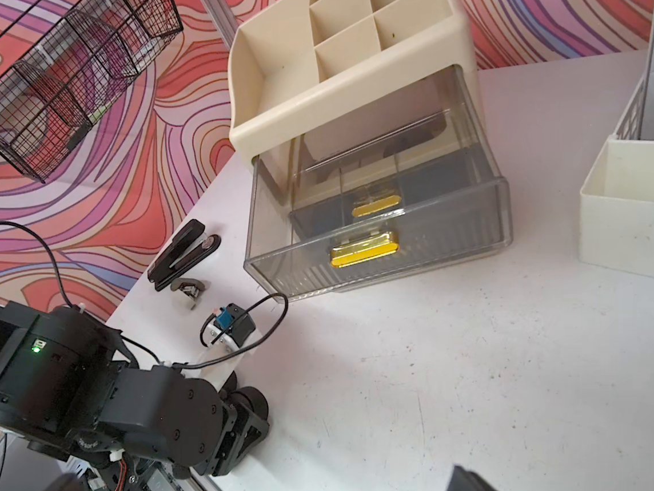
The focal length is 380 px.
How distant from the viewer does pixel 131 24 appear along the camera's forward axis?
0.687m

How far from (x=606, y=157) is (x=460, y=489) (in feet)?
1.376

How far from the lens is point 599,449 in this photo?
13.08 inches

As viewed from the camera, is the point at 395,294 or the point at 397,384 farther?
the point at 395,294

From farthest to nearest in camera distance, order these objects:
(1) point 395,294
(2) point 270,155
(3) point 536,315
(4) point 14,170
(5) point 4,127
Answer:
(4) point 14,170, (5) point 4,127, (1) point 395,294, (3) point 536,315, (2) point 270,155

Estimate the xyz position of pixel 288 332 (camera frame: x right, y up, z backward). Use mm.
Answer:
(-55, -111, -518)

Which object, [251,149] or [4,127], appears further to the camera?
[4,127]

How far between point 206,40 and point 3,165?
0.488 m

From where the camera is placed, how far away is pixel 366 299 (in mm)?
504

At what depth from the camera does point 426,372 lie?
16.47 inches

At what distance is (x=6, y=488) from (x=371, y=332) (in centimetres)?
64.6

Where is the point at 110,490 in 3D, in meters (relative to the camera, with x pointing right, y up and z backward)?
(-0.287, -0.304, -0.455)

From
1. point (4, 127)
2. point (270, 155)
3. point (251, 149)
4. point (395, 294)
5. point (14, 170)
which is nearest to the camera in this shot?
point (251, 149)

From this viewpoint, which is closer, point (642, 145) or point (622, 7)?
point (642, 145)

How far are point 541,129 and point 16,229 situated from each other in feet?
2.771

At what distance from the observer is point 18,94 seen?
0.583 metres

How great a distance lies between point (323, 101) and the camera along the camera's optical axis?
1.079 feet

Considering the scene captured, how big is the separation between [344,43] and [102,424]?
1.140ft

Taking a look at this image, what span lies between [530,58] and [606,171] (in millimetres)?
323

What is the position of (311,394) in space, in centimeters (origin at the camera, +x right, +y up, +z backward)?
(-2.0, -16.6, -45.0)

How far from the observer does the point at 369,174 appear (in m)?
0.394

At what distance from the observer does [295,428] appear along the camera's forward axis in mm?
429

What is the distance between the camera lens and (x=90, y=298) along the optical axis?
73.5 cm
